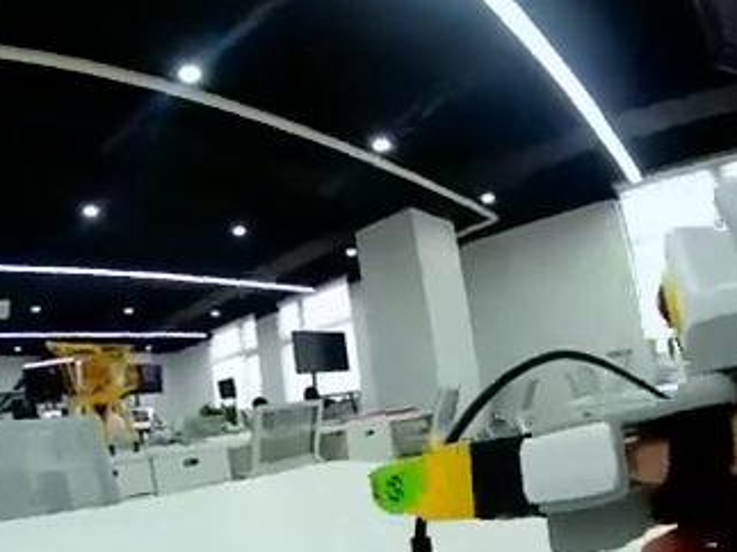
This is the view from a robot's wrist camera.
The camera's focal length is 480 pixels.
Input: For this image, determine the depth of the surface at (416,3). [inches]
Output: roughly 97.2 in
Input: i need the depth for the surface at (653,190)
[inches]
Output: roughly 168.2 in
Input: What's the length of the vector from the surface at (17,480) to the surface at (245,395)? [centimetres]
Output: roughly 524.9 cm
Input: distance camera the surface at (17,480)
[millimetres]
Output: roughly 847 mm
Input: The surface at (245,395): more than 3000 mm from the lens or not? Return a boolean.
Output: true
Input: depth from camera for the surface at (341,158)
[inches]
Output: roughly 157.3 in
